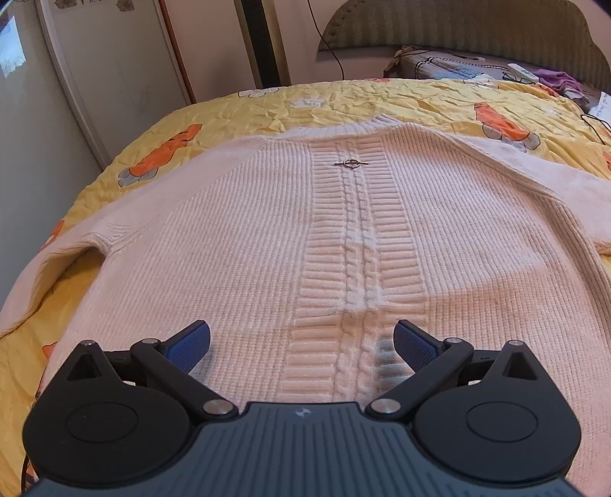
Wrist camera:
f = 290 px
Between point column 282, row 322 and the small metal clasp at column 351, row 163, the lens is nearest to point column 282, row 322.
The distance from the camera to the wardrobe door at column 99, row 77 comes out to 67.5 centimeters.
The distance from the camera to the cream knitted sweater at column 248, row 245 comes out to 23.4 centimeters.
